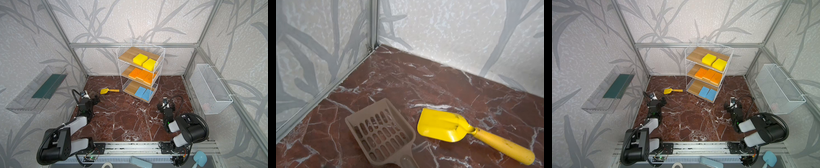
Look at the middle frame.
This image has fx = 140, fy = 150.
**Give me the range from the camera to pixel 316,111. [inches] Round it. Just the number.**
10

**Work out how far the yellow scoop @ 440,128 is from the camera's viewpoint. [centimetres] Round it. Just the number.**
25

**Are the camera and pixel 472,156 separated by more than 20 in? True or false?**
False.

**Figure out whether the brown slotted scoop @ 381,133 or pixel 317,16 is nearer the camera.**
brown slotted scoop @ 381,133

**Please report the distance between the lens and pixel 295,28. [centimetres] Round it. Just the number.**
24

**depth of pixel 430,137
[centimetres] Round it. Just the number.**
26

